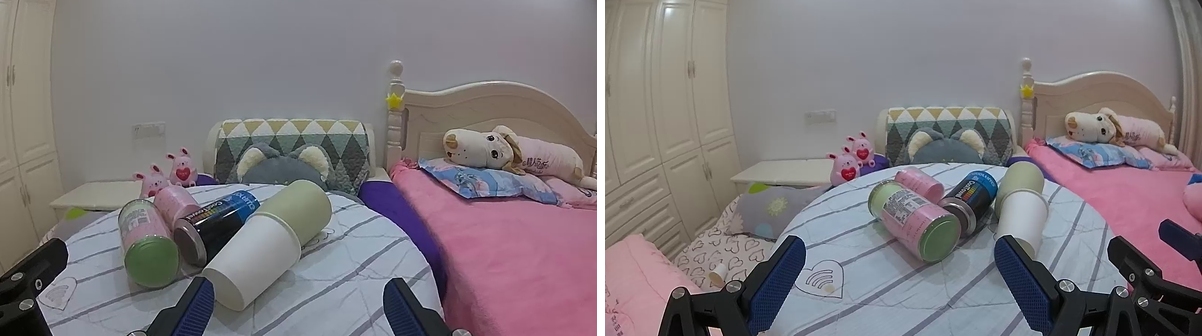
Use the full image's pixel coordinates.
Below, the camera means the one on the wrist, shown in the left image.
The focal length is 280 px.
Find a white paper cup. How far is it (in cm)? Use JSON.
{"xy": [254, 264], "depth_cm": 24.7}
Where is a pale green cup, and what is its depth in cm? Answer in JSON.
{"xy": [302, 211], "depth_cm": 33.6}
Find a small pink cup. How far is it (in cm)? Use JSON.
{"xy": [175, 200], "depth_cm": 37.8}
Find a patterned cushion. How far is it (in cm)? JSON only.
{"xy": [294, 153], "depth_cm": 106.4}
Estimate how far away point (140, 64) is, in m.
1.199
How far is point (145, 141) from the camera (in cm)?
138.8
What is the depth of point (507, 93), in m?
1.050
